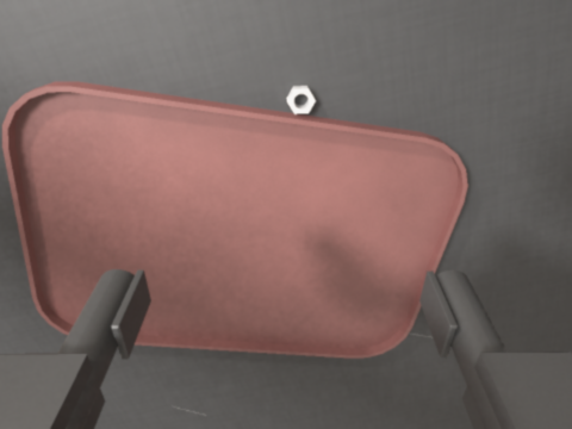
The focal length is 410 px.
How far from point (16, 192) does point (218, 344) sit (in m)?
0.164

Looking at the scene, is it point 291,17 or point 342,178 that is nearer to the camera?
point 291,17

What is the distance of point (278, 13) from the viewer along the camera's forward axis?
20.3 centimetres

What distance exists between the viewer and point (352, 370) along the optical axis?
33.8 centimetres

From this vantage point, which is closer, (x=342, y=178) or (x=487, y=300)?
(x=342, y=178)

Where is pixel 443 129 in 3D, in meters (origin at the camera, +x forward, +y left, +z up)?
(0.236, -0.092, 0.049)

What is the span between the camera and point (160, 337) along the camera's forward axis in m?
0.304

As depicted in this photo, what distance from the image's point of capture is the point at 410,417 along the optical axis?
0.375 metres

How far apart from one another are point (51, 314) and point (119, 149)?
0.135 m

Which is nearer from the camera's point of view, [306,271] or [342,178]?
[342,178]

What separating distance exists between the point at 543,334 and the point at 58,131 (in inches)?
14.68

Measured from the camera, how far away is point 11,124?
0.717ft

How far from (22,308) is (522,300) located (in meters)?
0.361

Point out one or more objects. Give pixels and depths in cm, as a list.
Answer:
- nut [302,107]: 22.3 cm
- tray [229,217]: 25.7 cm

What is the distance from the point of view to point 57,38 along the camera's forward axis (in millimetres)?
206

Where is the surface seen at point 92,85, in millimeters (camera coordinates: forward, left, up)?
(215, 99, 66)

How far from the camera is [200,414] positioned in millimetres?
358

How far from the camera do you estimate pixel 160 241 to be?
0.264 meters
